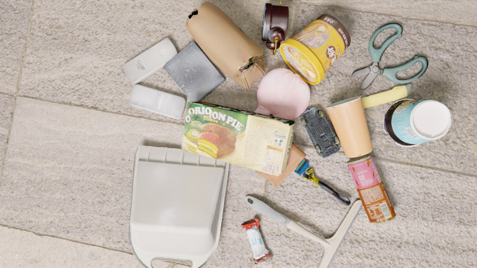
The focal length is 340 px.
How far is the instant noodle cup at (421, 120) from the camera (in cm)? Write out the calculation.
Edge pixels: (383, 122), (451, 122)
Physical span across the line of sight ≈ 14.3 cm
Span in pixels = 451 - 383 = 68 px
Depth = focal length * physical span / span in pixels = 340 * 14.3 / 68 = 71.5 cm
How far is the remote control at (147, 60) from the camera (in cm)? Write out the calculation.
Edge pixels: (127, 76), (174, 45)
Physical span across the line of sight ≈ 13.7 cm
Span in pixels = sqrt((174 - 127)^2 + (76 - 45)^2) = 56 px
Depth = focal length * physical span / span in pixels = 340 * 13.7 / 56 = 83.2 cm
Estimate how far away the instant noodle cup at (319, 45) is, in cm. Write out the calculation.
Edge pixels: (292, 71), (341, 22)
Physical span across the line of sight ≈ 15.2 cm
Span in pixels = sqrt((341 - 292)^2 + (71 - 22)^2) = 69 px
Depth = focal length * physical span / span in pixels = 340 * 15.2 / 69 = 74.9 cm
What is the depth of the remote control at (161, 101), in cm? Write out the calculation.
Edge pixels: (131, 93), (184, 109)
Physical span across the line of sight ≈ 13.5 cm
Span in pixels = sqrt((184 - 131)^2 + (109 - 93)^2) = 55 px
Depth = focal length * physical span / span in pixels = 340 * 13.5 / 55 = 83.5 cm
